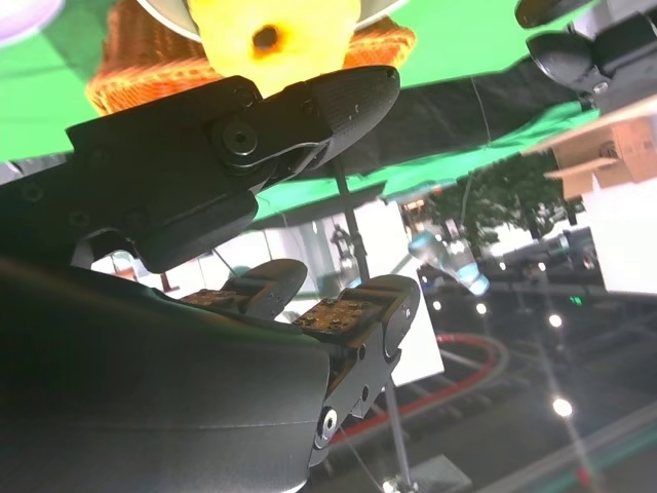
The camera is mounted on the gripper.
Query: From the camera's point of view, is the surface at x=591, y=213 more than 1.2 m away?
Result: yes
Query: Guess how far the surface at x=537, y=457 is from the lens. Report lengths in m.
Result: Roughly 3.008 m from the viewpoint.
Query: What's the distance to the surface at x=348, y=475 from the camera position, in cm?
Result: Around 318.9 cm.
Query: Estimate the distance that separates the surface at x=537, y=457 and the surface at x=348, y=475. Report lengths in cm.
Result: My estimate is 146.3 cm.
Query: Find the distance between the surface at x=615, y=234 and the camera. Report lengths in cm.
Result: It's 231.3 cm away.
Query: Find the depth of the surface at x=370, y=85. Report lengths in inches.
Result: I'd say 4.0 in.
